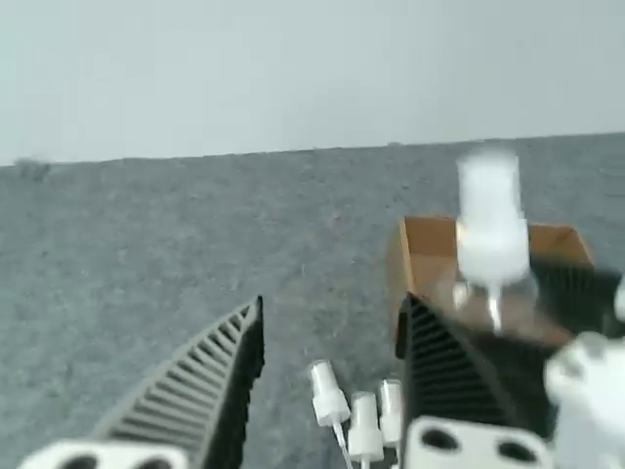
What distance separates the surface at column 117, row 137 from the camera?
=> 53.4 centimeters
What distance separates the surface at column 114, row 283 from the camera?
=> 40.5 centimeters
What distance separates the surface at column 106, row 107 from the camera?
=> 50.8 centimeters
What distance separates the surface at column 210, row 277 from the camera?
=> 41.7 centimeters
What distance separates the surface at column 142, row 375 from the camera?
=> 34.8 centimeters
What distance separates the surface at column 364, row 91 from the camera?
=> 54.0 centimeters
